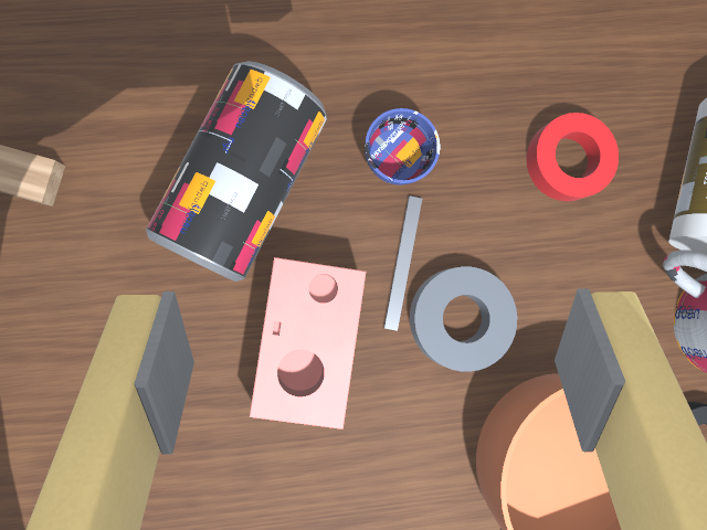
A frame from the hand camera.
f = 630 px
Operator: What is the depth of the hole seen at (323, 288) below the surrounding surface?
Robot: 0.008 m
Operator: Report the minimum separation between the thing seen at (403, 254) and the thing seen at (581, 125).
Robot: 0.080 m
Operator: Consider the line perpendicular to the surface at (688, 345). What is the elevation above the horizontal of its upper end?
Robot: 1°
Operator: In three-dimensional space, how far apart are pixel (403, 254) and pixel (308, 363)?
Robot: 0.098 m
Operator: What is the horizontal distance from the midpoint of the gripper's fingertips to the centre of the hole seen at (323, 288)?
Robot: 0.012 m
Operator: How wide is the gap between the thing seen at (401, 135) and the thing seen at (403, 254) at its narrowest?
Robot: 0.010 m
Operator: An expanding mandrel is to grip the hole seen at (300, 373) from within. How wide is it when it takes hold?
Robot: 0.028 m
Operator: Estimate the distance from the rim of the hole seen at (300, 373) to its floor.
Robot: 0.026 m
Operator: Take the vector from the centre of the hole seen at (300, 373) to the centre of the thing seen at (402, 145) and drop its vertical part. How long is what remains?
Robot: 0.156 m
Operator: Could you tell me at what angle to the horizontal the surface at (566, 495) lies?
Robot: 0°
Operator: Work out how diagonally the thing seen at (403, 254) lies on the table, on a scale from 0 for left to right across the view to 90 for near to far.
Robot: 79°
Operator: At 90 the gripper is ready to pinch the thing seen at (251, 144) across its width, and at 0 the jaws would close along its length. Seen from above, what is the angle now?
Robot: 63°
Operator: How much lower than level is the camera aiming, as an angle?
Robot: 84°
